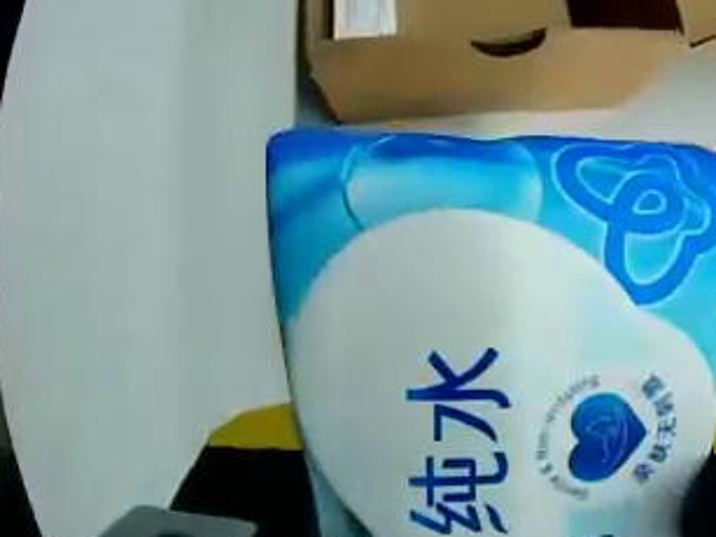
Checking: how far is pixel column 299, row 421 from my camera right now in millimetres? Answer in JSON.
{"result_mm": 82}
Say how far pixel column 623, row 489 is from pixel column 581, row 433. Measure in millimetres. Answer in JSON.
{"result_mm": 15}
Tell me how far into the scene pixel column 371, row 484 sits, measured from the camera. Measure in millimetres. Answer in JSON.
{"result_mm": 76}
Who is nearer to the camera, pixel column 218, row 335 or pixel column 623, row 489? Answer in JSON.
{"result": "pixel column 623, row 489"}
